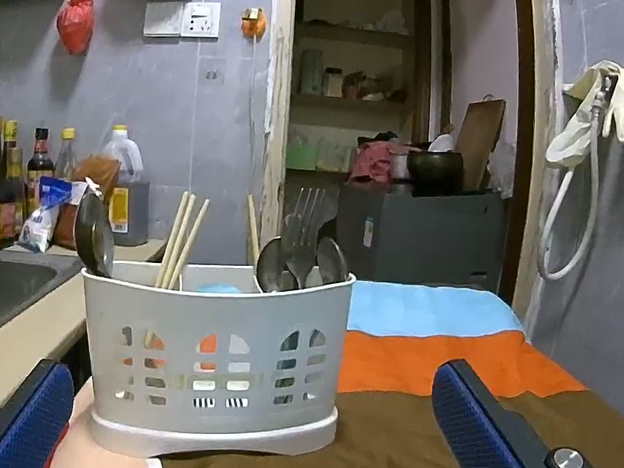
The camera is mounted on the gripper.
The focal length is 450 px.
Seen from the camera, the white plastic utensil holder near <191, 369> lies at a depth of 27 cm.
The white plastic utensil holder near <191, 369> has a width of 17 cm.
